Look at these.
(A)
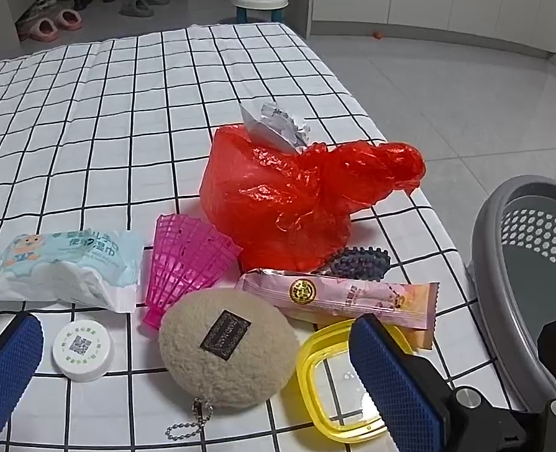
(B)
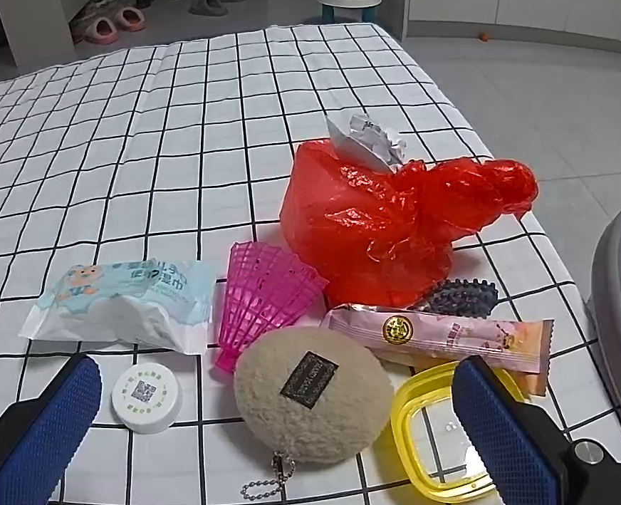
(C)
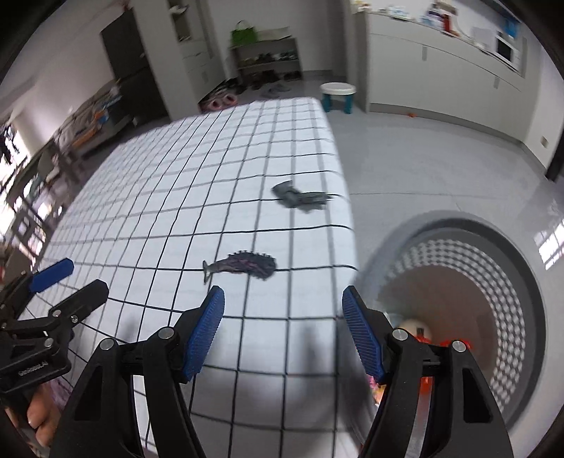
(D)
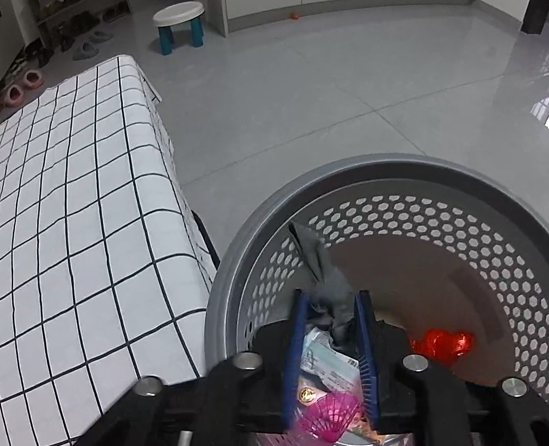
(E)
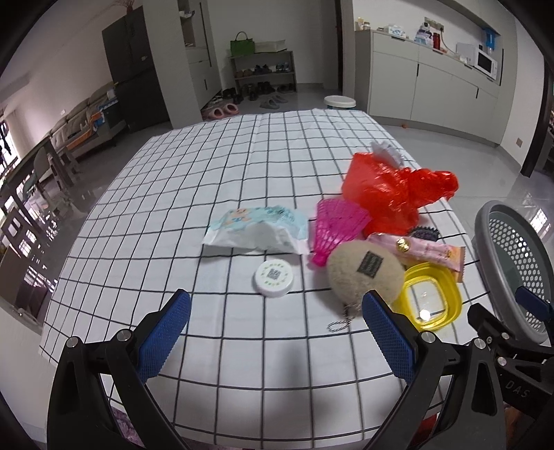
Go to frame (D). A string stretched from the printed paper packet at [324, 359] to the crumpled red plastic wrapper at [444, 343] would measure 14.3 centimetres.
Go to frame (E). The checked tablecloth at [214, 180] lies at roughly 33.7 centimetres from the camera.
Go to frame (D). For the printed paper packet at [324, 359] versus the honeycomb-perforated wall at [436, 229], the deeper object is the printed paper packet.
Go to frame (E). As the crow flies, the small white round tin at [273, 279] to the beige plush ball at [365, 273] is 8.7 centimetres.
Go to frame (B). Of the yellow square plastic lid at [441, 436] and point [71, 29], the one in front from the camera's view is the yellow square plastic lid at [441, 436].
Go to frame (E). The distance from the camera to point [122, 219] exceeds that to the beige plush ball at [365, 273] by 14.1 centimetres.
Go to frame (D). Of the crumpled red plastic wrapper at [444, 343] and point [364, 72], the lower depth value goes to the crumpled red plastic wrapper at [444, 343].
